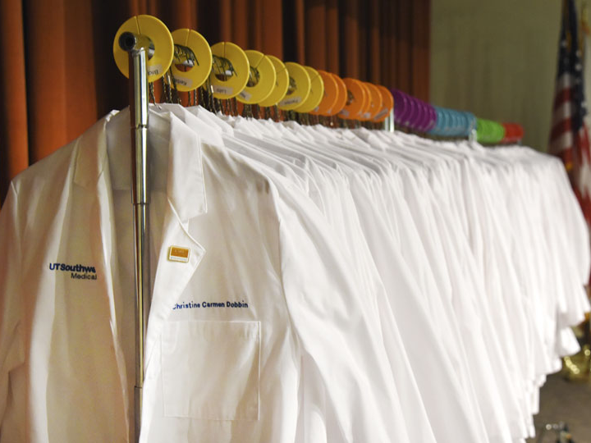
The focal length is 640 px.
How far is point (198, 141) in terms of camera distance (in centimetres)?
96

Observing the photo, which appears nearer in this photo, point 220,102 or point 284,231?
point 284,231

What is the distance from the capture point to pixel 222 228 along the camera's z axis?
3.28ft

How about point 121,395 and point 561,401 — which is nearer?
point 121,395

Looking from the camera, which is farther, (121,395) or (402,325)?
(402,325)

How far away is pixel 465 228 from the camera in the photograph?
1799mm

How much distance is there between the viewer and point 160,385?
0.99 m

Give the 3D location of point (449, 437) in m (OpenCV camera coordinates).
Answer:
(0.30, 0.42, 1.27)

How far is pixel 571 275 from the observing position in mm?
2632

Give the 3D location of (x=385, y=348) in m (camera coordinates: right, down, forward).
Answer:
(0.16, 0.23, 1.16)

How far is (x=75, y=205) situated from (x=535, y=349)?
1605 mm

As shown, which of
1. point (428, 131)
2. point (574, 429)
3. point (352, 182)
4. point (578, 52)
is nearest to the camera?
point (352, 182)

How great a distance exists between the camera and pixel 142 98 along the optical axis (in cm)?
88

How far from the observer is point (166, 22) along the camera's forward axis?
2104 millimetres

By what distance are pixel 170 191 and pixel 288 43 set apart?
2.24m

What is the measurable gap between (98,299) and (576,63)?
3.71 m

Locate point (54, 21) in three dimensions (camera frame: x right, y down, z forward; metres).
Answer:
(-0.60, -0.50, 1.60)

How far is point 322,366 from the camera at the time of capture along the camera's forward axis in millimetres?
990

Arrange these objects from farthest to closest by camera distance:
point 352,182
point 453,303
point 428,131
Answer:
point 428,131
point 453,303
point 352,182

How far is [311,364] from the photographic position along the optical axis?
3.31ft

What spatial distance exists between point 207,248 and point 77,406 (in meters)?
0.33

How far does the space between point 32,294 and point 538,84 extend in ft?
15.1

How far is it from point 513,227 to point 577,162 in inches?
76.7
